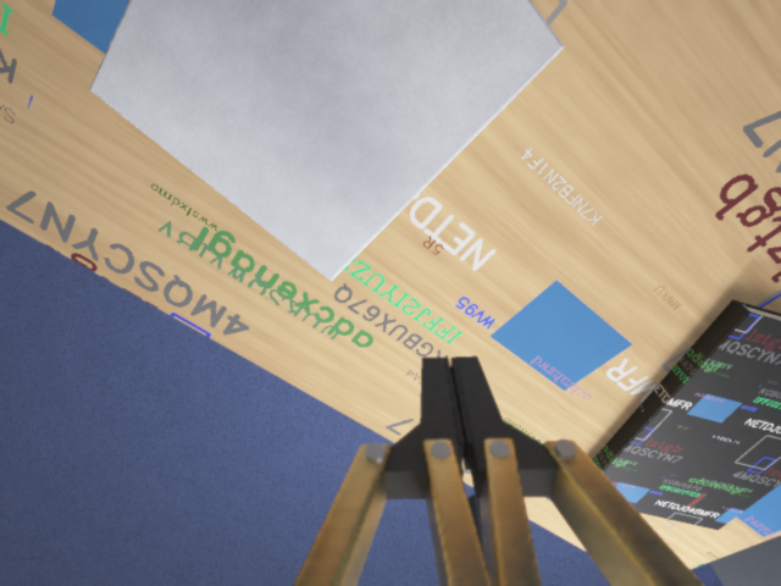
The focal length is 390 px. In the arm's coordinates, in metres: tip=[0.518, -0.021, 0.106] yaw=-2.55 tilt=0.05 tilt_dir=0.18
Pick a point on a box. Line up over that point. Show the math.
Box: pixel (320, 100)
Where the gripper would land: (430, 218)
Error right in the picture ≈ -0.040 m
Error up in the picture ≈ 0.075 m
Picture right, in the arm's axes = (cos(yaw), sin(yaw)) = (cos(-2.55), sin(-2.55)) = (-0.830, -0.558)
Picture up, in the arm's axes = (-sin(yaw), cos(yaw)) = (0.558, -0.830)
Move = error right × picture right + error up × picture up = -0.040 × (-0.830, -0.558) + 0.075 × (0.558, -0.830) = (0.075, -0.040) m
New position = tip + move = (0.518, -0.021) + (0.075, -0.040) = (0.593, -0.061) m
Distance to move = √(0.075² + (-0.040)²) = 0.085 m
Lined up to begin with (within 0.02 m)? 0.085 ≥ 0.02, so no
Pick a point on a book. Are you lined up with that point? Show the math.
Book: pixel (707, 426)
Where the gripper would land: (430, 218)
Error right in the picture ≈ 0.217 m
Error up in the picture ≈ -0.167 m
Picture right, in the arm's axes = (cos(yaw), sin(yaw)) = (cos(-2.55), sin(-2.55)) = (-0.830, -0.558)
Picture up, in the arm's axes = (-sin(yaw), cos(yaw)) = (0.558, -0.830)
Move = error right × picture right + error up × picture up = 0.217 × (-0.830, -0.558) + (-0.167) × (0.558, -0.830) = (-0.273, 0.018) m
New position = tip + move = (0.518, -0.021) + (-0.273, 0.018) = (0.245, -0.003) m
Distance to move = √((-0.273)² + 0.018²) = 0.274 m
Lined up (within 0.02 m)? 0.274 ≥ 0.02, so no
